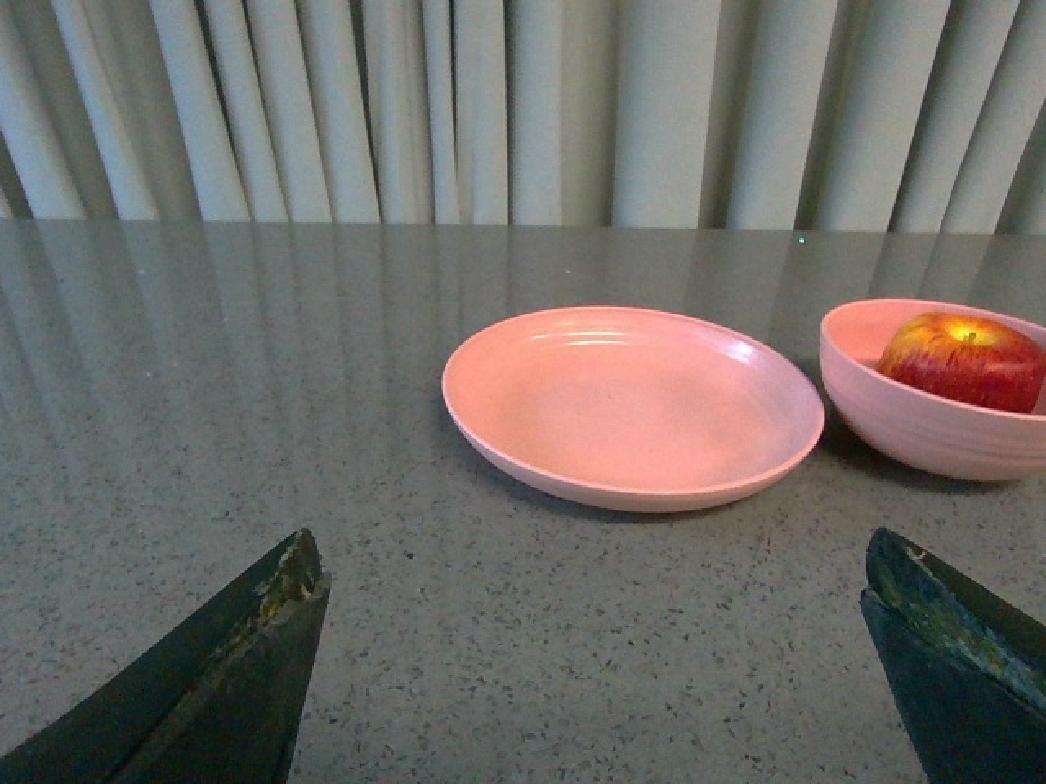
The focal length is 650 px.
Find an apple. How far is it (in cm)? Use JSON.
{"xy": [965, 358], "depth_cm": 30.3}
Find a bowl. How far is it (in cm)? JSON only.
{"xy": [942, 436], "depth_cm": 28.3}
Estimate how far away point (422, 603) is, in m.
0.25
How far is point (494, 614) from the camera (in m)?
0.24
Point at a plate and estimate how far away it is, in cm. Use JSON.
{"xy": [630, 409], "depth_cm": 36.5}
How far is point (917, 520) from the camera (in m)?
0.30
